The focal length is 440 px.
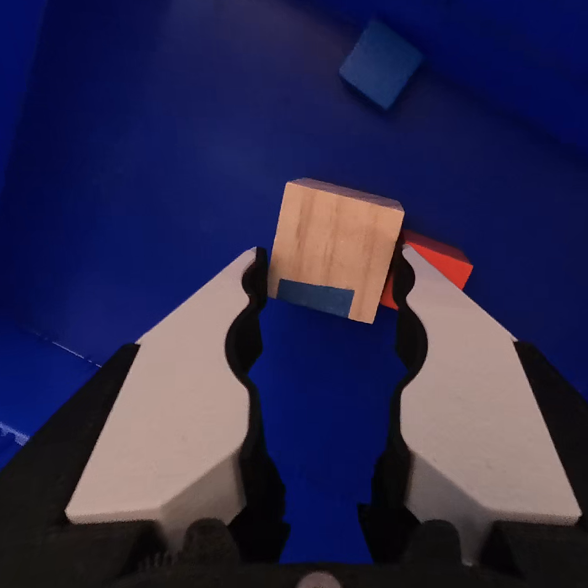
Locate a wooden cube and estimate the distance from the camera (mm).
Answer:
(336,237), 141 mm

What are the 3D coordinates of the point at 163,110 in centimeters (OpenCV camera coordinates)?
(-5.0, -7.2, 18.0)

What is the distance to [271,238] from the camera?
7.38 inches

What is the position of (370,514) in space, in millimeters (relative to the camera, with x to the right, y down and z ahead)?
(38, 108, 216)

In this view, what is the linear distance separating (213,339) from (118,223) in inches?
4.86

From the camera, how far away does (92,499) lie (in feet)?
0.222

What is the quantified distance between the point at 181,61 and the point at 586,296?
0.183m

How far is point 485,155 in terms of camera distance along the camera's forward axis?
6.31 inches

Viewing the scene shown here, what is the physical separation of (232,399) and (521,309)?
5.56 inches

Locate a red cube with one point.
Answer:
(445, 263)

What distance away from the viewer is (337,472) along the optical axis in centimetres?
21.8

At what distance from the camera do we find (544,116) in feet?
0.460

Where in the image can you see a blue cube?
[381,70]

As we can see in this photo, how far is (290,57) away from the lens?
0.538 ft

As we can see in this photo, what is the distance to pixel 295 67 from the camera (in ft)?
0.541

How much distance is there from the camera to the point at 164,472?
0.070 meters
